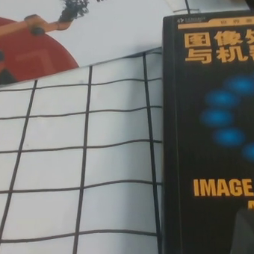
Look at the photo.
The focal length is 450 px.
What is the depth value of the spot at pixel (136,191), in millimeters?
~283 mm
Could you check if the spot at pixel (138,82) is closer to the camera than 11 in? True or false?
false
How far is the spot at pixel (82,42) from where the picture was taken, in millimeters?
~430 mm
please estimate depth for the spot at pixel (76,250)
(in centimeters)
~25.3 cm
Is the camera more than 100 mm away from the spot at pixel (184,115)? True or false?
true
